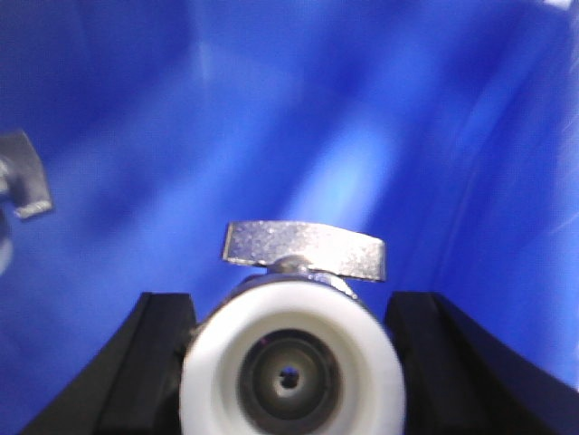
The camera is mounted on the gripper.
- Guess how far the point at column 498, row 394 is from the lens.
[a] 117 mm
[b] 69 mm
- b
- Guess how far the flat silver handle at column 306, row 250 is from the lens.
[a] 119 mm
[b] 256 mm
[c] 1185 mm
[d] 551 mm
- a
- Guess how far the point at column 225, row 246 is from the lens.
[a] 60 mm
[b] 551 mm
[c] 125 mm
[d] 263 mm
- c
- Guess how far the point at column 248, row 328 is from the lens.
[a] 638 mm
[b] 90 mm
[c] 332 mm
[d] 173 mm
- b
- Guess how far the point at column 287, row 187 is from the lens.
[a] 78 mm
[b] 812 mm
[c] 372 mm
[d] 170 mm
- c
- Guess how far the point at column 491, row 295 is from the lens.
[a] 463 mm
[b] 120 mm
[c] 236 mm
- c
